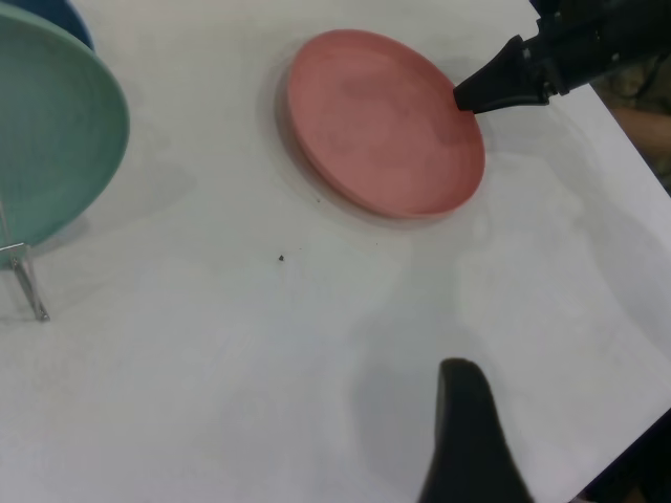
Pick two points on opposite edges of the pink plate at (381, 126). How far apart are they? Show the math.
Actual size ≈ 19.8 cm
Edge pixels: (303, 46), (461, 204)
Size in the image = √((461 - 303)² + (204 - 46)²) = 223 px
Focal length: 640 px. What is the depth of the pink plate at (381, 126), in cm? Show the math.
Distance from the camera = focal length × actual size / size in the image = 640 × 19.8 / 223 = 56.8 cm
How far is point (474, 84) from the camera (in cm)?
59.7
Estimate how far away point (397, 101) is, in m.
0.618
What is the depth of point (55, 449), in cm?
36.0
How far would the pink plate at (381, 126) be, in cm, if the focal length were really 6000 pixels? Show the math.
Distance from the camera = focal length × actual size / size in the image = 6000 × 19.8 / 223 = 532.7 cm
